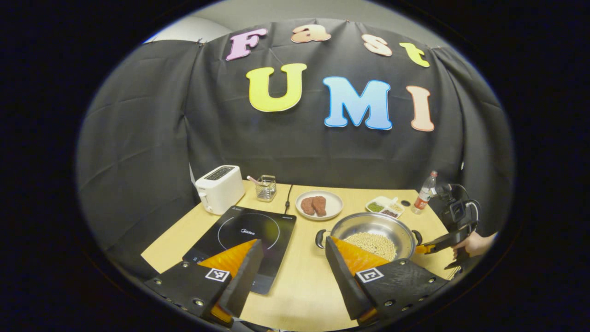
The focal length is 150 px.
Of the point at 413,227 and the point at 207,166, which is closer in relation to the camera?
the point at 413,227

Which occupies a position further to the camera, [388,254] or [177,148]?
[177,148]

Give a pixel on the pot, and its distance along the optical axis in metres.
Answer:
[359, 226], 0.458 metres

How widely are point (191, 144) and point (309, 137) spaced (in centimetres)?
87.5

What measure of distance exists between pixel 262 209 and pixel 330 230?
325 mm

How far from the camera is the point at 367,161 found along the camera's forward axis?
75.0cm

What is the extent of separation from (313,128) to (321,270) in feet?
2.33

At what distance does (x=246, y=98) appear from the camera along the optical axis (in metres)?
0.73

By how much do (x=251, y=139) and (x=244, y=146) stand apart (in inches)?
2.75

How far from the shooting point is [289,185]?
887 millimetres

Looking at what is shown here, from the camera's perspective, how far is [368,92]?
598 mm

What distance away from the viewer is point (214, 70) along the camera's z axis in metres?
0.66

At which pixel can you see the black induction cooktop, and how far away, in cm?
[249, 230], 46.4 cm

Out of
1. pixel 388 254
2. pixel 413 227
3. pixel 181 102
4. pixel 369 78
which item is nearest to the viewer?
pixel 388 254

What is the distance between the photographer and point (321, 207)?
0.63 m

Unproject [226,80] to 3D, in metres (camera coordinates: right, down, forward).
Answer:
(-0.431, -0.628, 0.691)

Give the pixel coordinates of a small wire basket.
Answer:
[266, 187]

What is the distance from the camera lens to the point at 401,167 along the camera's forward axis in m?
0.72

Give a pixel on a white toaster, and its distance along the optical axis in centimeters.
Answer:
(219,188), 56.3 centimeters

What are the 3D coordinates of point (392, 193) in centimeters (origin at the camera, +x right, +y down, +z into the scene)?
(57.7, 16.7, 72.7)

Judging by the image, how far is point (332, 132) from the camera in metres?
0.73
